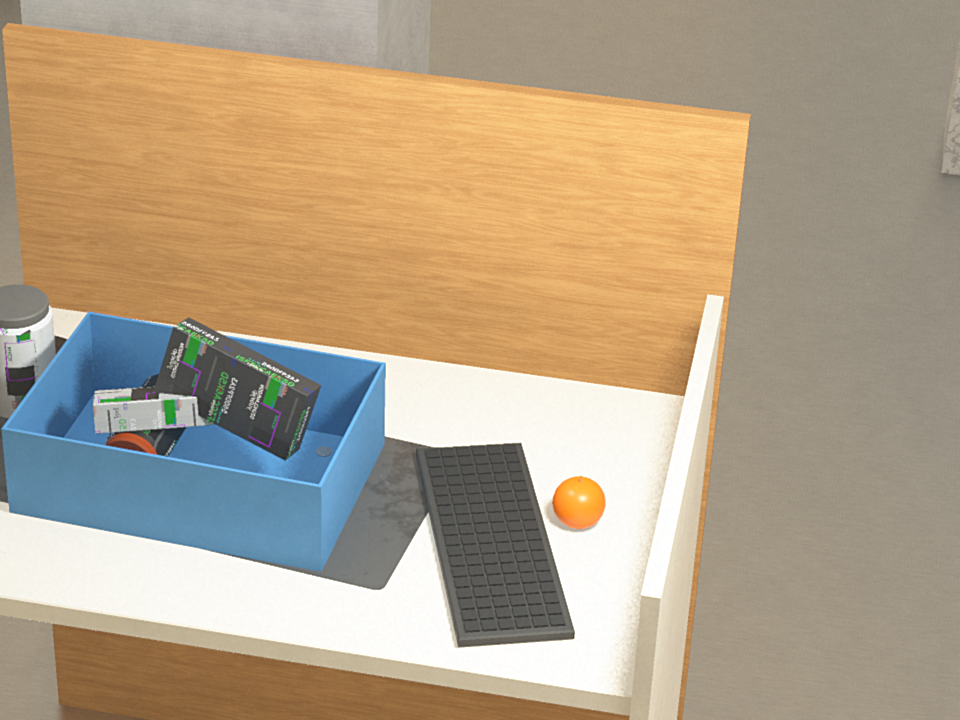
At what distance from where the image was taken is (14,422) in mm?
2694

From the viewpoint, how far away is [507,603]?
260.5 centimetres

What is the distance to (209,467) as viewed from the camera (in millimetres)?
2624

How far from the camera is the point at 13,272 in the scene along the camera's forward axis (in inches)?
189.18

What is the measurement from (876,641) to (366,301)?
123.1cm

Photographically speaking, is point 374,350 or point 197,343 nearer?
point 197,343

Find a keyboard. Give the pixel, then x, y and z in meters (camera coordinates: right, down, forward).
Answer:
(493, 546), at (0.015, 0.214, 2.689)

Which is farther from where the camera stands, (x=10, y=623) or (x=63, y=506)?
(x=10, y=623)

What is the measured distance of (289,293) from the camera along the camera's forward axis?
3.217 metres

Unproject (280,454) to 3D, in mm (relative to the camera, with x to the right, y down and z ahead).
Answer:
(-231, 110, 2723)

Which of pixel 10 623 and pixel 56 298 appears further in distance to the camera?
pixel 10 623

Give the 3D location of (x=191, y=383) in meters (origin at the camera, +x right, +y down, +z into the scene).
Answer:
(-0.336, 0.027, 2.737)

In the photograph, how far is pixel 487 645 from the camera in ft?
8.429

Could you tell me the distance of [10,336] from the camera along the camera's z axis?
110.83 inches

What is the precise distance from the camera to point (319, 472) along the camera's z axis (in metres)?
2.819

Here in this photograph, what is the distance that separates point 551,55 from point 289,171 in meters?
2.695

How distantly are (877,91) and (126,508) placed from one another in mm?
3340

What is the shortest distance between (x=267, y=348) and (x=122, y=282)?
0.496 metres
